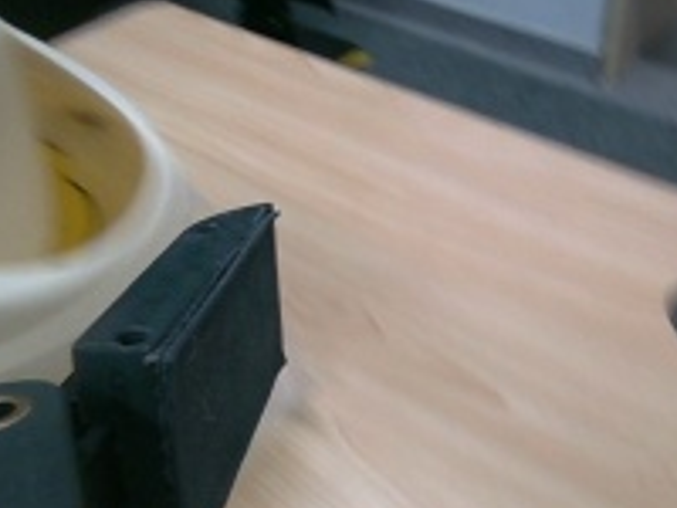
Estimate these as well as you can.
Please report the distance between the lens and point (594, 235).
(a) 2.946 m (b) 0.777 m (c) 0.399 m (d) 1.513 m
c
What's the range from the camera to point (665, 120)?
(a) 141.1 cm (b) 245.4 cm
a
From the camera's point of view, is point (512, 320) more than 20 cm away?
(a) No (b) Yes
b
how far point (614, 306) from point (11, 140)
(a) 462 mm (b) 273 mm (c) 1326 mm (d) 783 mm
b
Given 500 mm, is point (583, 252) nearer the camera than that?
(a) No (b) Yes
b
